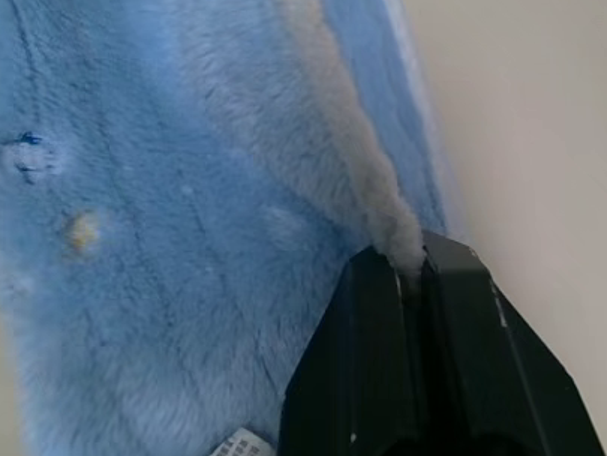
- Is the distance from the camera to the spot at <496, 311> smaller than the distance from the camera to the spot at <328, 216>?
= Yes.
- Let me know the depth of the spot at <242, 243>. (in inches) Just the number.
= 4.1
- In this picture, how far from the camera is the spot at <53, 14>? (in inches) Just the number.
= 4.4
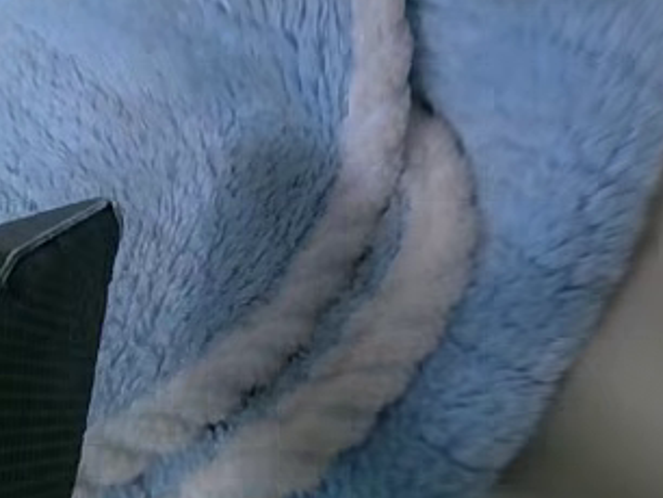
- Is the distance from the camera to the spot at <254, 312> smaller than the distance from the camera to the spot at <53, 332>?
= No.
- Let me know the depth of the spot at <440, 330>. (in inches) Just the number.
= 4.0
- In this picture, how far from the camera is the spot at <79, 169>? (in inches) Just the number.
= 5.3
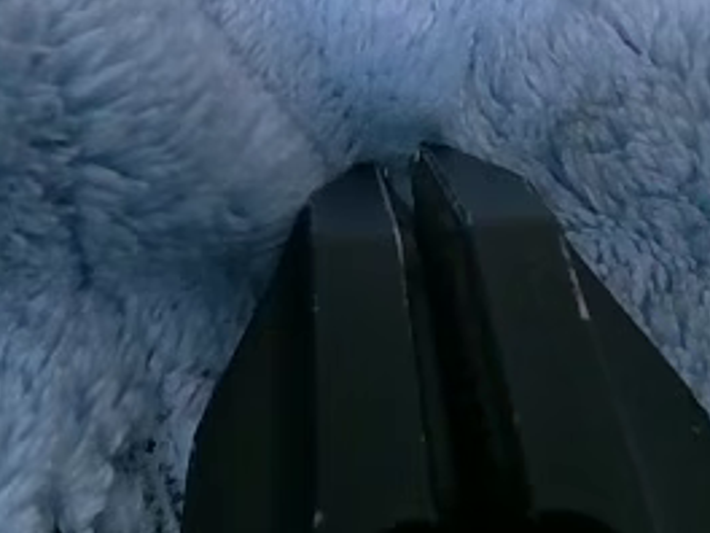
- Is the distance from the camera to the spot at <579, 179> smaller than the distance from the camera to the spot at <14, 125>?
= No.
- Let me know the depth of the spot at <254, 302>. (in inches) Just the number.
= 3.3
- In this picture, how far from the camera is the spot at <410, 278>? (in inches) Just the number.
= 2.9
